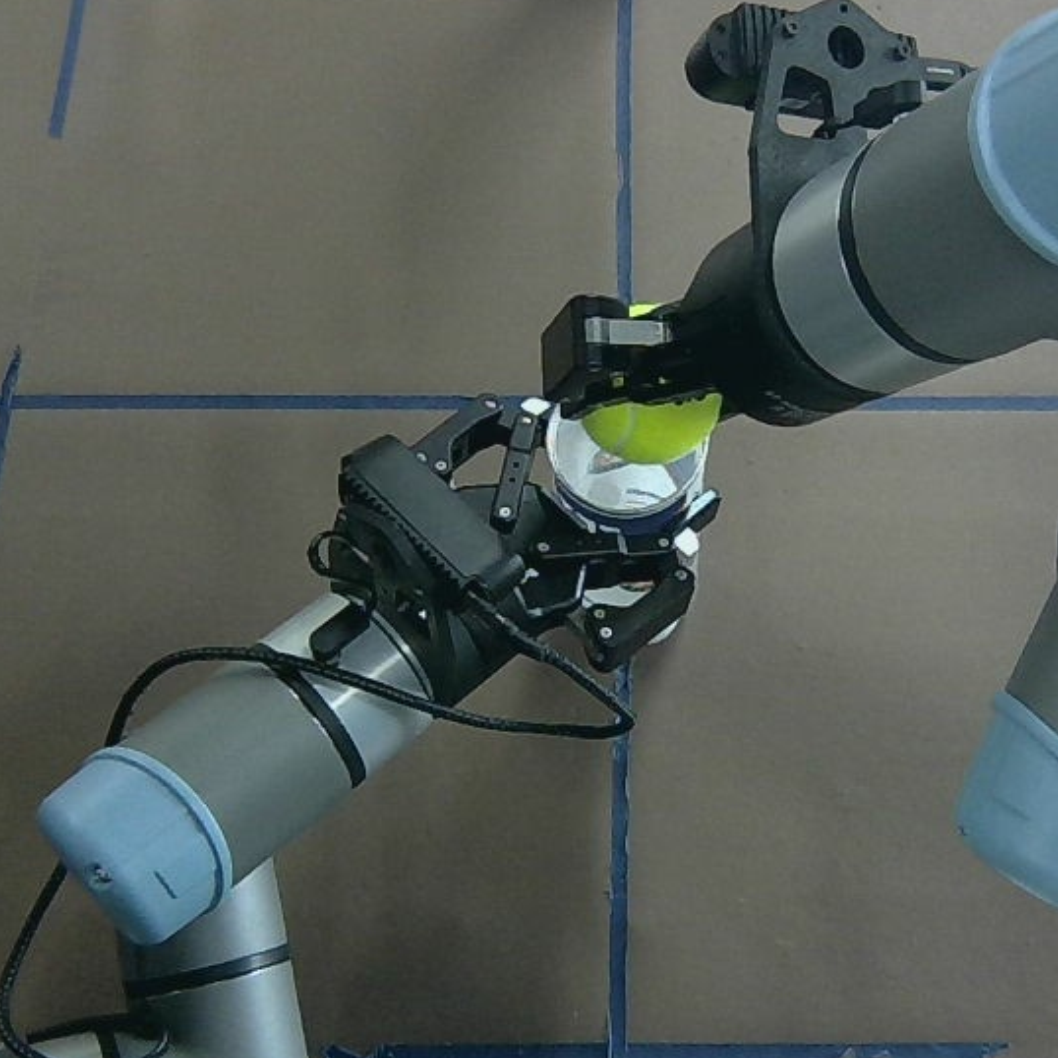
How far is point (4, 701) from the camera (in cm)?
82.2
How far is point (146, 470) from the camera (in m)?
0.880
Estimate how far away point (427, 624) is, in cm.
56.1
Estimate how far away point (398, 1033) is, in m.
0.759
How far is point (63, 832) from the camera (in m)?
0.522
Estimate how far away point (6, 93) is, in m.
0.981
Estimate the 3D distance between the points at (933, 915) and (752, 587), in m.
0.222
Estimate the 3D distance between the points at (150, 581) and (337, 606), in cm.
32.2
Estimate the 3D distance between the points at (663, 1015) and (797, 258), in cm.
48.2
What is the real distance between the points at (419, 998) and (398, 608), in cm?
29.7
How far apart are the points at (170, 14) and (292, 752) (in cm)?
68.5
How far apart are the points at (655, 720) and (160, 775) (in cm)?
34.9
